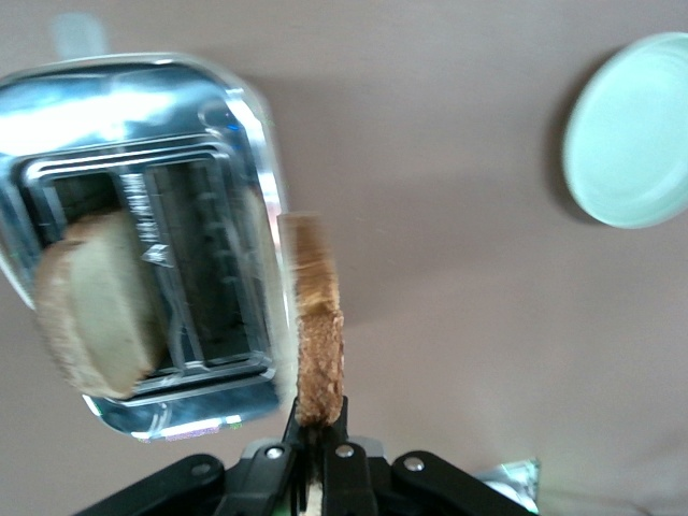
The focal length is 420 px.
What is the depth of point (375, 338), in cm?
51.0
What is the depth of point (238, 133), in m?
0.228
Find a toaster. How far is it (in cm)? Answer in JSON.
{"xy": [151, 235], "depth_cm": 24.2}
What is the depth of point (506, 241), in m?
0.489
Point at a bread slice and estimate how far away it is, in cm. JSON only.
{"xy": [316, 333], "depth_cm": 13.7}
